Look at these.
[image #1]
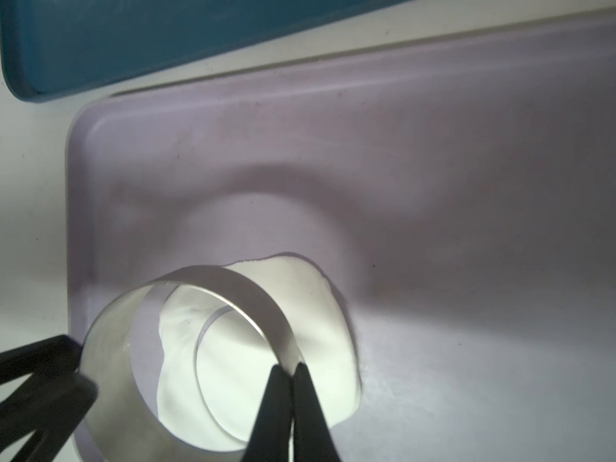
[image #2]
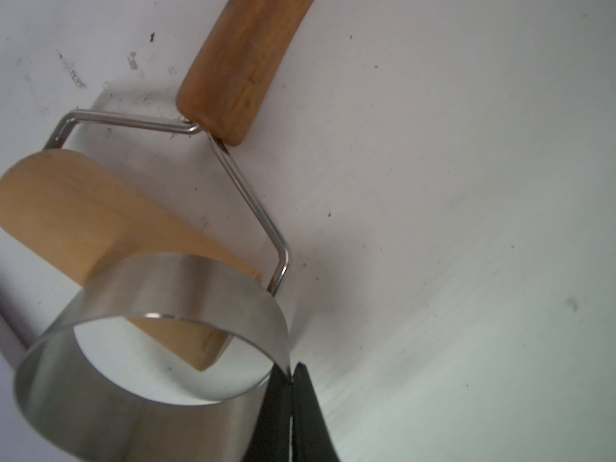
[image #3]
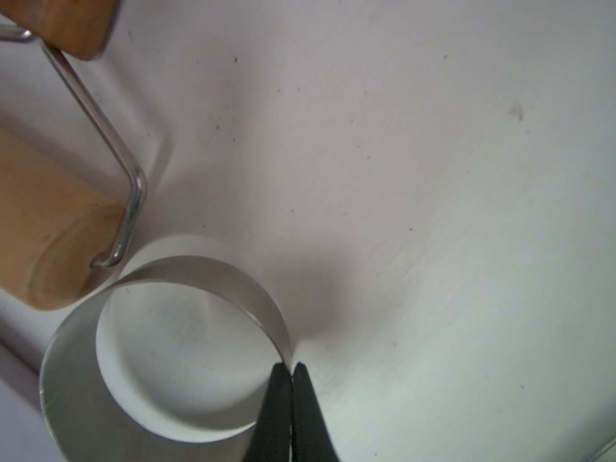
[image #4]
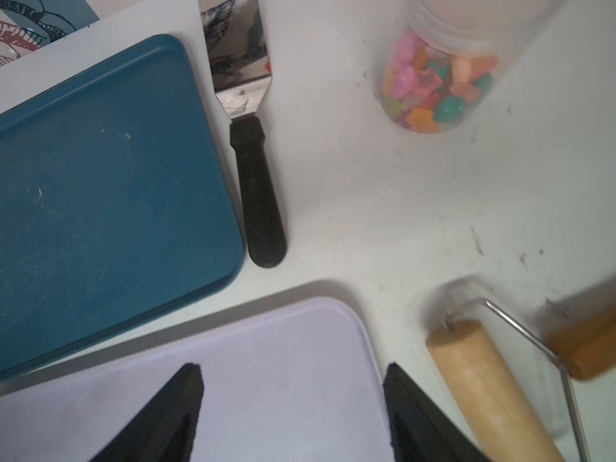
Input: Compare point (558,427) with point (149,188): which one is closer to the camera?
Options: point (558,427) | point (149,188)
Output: point (558,427)
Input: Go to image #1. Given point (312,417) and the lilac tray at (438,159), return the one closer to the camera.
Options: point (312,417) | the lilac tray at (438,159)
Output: point (312,417)
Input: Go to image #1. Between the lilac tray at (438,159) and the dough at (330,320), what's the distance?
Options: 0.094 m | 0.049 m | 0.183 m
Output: 0.094 m
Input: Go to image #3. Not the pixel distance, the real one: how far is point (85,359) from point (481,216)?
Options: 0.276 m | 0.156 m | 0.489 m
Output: 0.156 m
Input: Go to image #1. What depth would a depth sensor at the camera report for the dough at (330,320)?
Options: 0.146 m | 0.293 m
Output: 0.146 m
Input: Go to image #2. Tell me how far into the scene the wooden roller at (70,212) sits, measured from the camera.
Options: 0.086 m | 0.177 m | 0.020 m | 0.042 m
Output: 0.086 m
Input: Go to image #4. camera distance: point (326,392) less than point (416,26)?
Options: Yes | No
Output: No
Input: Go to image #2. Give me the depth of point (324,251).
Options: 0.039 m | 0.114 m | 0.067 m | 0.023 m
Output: 0.114 m
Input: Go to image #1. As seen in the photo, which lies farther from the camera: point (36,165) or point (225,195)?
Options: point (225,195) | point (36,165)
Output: point (36,165)
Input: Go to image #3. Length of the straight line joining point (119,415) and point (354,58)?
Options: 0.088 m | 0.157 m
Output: 0.157 m
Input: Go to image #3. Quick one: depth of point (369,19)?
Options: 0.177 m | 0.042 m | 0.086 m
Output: 0.086 m
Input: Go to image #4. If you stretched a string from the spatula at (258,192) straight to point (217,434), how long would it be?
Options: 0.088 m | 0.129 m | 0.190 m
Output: 0.190 m
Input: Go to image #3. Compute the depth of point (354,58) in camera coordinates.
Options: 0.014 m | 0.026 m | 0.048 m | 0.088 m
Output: 0.088 m
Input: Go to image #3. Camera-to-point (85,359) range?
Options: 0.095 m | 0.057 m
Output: 0.095 m
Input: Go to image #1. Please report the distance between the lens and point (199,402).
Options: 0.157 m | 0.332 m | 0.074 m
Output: 0.157 m
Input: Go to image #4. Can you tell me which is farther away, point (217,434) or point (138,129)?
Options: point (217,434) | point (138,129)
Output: point (138,129)
